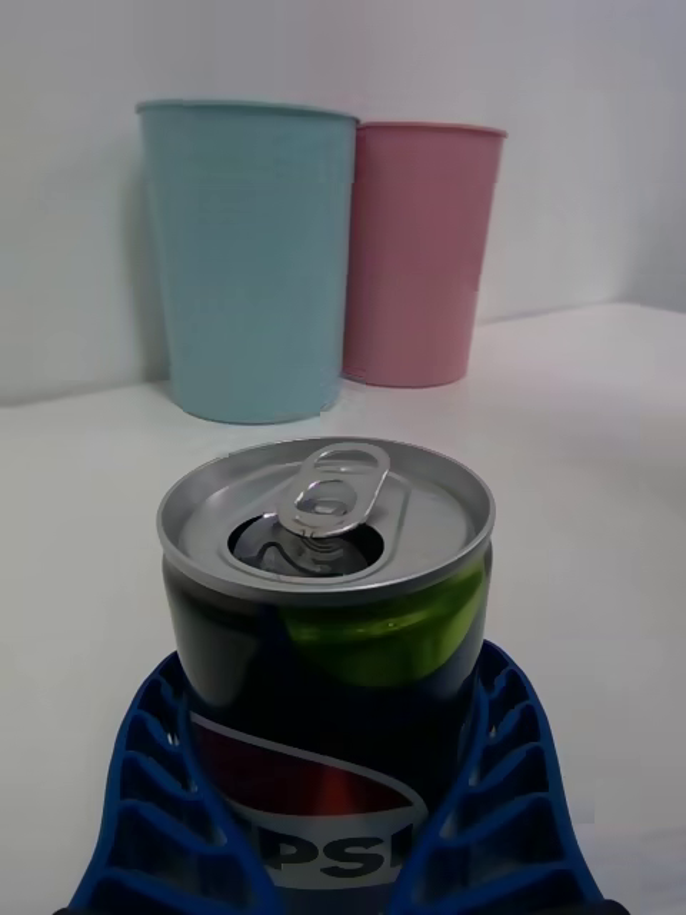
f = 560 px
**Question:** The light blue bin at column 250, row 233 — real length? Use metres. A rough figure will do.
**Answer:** about 0.22 m

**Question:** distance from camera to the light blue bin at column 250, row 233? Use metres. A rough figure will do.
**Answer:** about 0.39 m

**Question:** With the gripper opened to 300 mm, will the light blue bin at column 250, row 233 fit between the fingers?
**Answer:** yes

